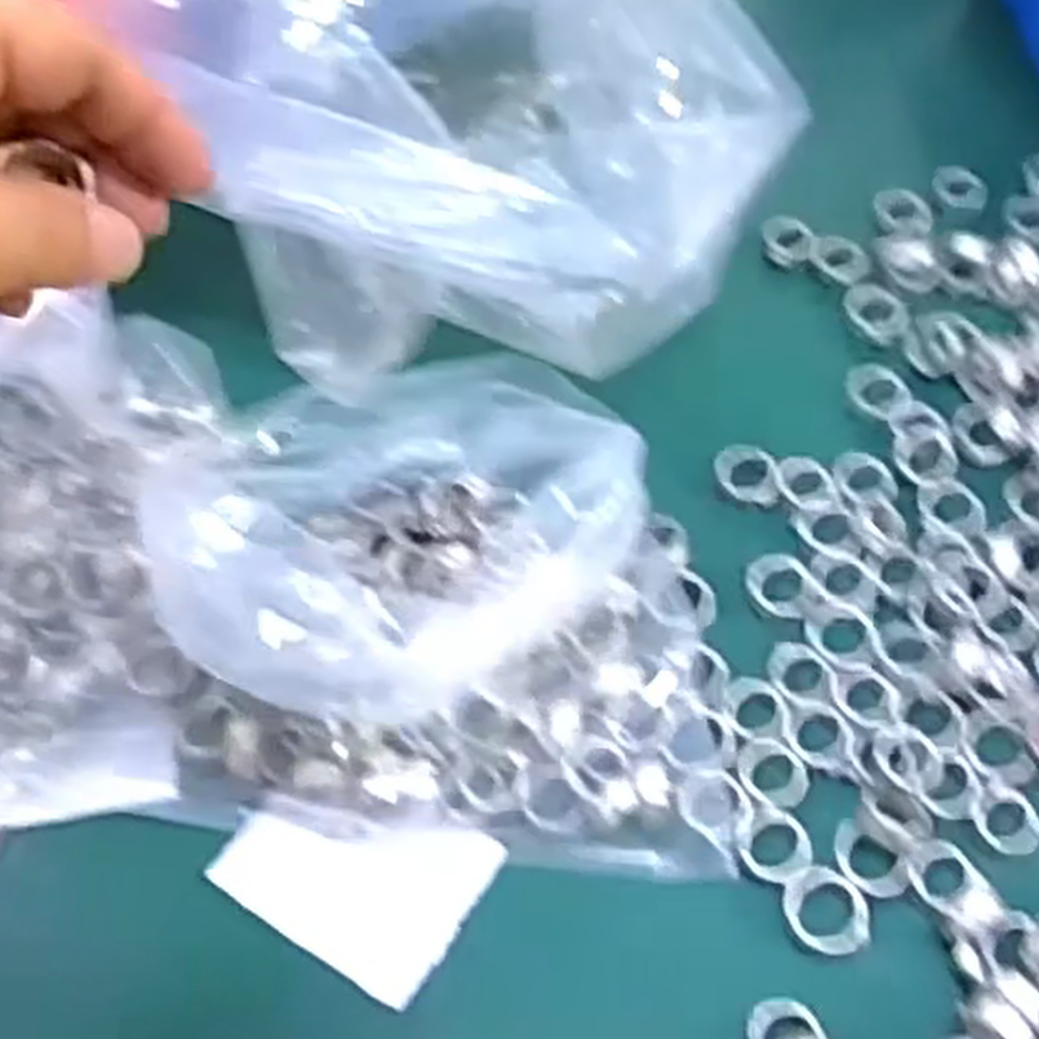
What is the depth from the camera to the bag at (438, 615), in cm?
38.7
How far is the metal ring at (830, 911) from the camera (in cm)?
36.8
